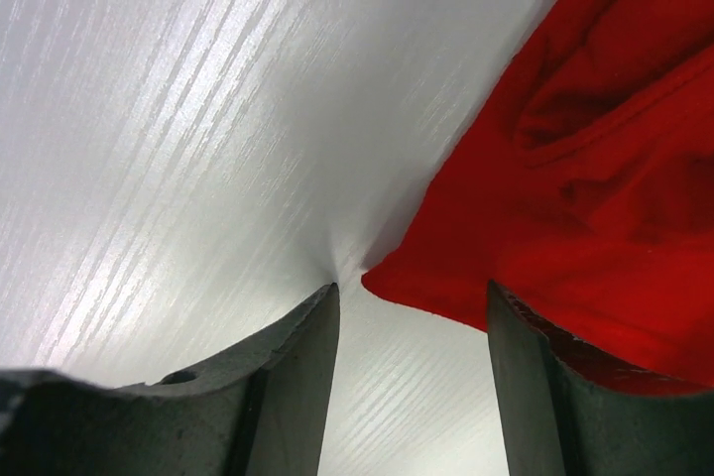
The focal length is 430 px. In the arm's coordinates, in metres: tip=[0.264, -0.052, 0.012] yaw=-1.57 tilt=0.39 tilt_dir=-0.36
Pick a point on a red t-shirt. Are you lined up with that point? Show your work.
Red t-shirt: pixel (629, 193)
Going straight down, the gripper lands at: (411, 286)
Error right in the picture ≈ 0.058 m
Error up in the picture ≈ 0.043 m
Picture right, in the arm's axes = (cos(yaw), sin(yaw)) = (cos(-1.57), sin(-1.57)) = (0.001, -1.000)
Picture up, in the arm's axes = (-sin(yaw), cos(yaw)) = (1.000, 0.001)
Move = error right * picture right + error up * picture up = 0.058 * (0.001, -1.000) + 0.043 * (1.000, 0.001) = (0.043, -0.058) m
Target = tip + move = (0.264, -0.052) + (0.043, -0.058) = (0.307, -0.110) m
Distance to move = sqrt(0.043^2 + (-0.058)^2) = 0.072 m
Lined up (within 0.02 m)? 0.072 >= 0.02, so no
